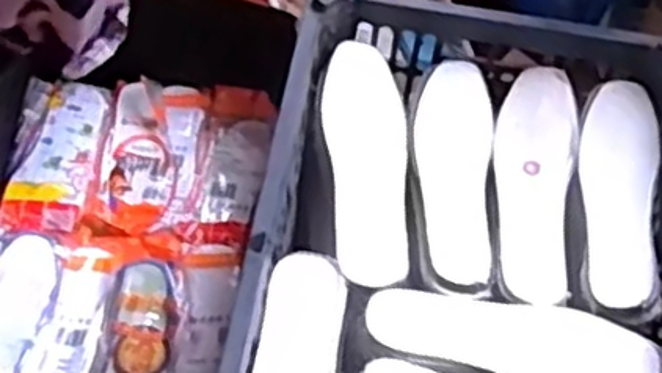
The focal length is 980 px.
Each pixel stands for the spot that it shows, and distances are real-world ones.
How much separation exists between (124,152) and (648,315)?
0.547 m

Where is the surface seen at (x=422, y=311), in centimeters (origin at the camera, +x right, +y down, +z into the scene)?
(7.1, 9.7, 75.9)

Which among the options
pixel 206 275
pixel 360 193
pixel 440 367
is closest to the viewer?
pixel 440 367

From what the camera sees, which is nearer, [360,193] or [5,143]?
[360,193]

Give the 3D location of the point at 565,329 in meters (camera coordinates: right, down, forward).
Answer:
(0.184, 0.112, 0.757)

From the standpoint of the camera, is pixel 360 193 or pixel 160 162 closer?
pixel 360 193

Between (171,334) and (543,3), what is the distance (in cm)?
54.1

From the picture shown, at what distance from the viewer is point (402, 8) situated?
0.881 m

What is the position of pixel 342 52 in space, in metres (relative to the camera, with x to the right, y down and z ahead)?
(0.011, -0.121, 0.880)

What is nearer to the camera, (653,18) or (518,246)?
(518,246)

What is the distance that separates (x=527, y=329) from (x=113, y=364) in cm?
37.9

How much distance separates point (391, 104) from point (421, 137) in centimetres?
4.1

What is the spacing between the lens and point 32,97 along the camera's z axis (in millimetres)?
1034

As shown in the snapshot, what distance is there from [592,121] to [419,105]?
15.6 cm

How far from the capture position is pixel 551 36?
0.876 metres

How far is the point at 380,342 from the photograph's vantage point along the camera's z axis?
0.737 meters

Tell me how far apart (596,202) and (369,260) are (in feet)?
0.676

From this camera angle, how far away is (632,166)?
2.756 feet

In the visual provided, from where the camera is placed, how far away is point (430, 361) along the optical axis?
738mm

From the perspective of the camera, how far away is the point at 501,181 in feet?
2.756

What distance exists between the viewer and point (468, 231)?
81.4 cm

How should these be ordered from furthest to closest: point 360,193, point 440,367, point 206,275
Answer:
point 206,275 > point 360,193 > point 440,367

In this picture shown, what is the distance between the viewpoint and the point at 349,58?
2.889 ft
